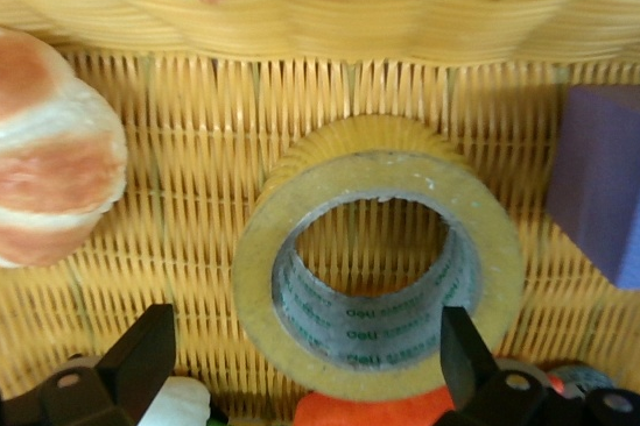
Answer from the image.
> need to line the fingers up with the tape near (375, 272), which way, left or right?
right
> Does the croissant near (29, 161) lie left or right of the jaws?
left
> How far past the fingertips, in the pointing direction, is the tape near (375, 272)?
65 mm
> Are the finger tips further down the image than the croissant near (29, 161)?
yes
